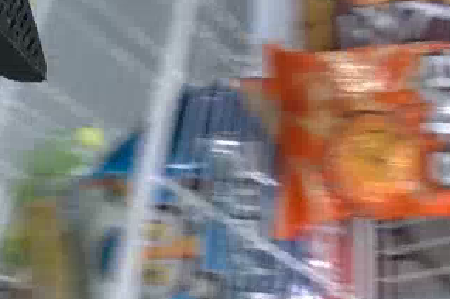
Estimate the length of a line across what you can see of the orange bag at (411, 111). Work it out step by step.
Actual size ≈ 13.8 cm
Edges: (408, 45), (416, 215)
Apparent size = sqrt((416 - 408)^2 + (215 - 45)^2) = 170 px
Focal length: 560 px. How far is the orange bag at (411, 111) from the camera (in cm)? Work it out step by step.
Depth = focal length * actual size / apparent size = 560 * 13.8 / 170 = 45.5 cm
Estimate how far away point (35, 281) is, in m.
0.539
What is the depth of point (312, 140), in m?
0.430
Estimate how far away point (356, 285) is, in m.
0.508
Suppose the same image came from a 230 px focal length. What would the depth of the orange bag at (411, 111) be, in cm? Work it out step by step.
Depth = focal length * actual size / apparent size = 230 * 13.8 / 170 = 18.7 cm
